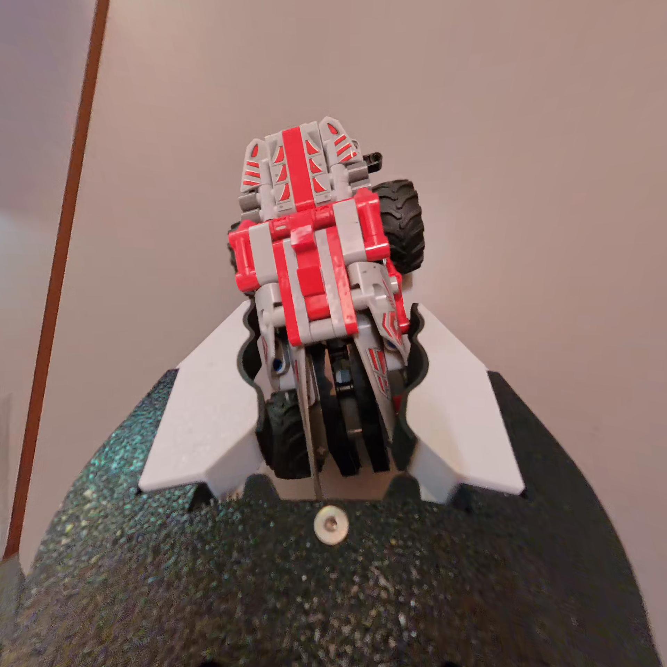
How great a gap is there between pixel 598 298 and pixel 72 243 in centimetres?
41.3

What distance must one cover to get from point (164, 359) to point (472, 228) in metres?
0.26

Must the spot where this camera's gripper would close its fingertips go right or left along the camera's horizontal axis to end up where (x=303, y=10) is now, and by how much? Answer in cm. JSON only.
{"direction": "left", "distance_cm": 2.4}

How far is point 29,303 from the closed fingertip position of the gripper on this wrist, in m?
0.29

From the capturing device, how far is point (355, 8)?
0.713 feet

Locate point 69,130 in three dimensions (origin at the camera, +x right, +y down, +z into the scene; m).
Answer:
(-0.235, -0.180, 0.248)

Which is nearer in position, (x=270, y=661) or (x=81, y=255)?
(x=270, y=661)

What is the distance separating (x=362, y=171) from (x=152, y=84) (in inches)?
9.60

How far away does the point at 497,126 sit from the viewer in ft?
0.66

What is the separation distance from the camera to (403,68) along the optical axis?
8.30 inches

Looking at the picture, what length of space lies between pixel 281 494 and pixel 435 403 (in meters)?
0.18

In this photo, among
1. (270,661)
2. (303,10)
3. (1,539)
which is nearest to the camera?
(270,661)

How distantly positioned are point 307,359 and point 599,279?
20.6 cm

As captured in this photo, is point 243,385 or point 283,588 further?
point 243,385

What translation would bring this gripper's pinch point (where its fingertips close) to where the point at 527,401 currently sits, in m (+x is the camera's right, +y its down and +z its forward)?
(0.132, 0.060, 0.038)

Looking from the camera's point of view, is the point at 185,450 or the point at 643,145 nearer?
the point at 185,450

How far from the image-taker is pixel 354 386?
11.7cm

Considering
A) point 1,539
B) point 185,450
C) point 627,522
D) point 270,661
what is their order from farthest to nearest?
point 1,539 > point 627,522 > point 185,450 > point 270,661

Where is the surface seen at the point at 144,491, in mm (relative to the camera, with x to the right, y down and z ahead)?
(-40, 33, 59)

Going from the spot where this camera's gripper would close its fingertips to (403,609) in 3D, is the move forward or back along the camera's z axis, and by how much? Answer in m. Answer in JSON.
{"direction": "back", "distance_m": 0.112}

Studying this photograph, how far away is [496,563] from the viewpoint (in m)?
0.04

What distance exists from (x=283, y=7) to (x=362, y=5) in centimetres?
6.4

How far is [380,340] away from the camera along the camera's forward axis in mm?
115

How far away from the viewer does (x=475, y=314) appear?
19.8cm

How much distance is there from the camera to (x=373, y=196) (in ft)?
0.36

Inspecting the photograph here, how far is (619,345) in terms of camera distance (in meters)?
0.18

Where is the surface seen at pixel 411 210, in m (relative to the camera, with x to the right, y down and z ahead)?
(0.040, -0.064, 0.145)
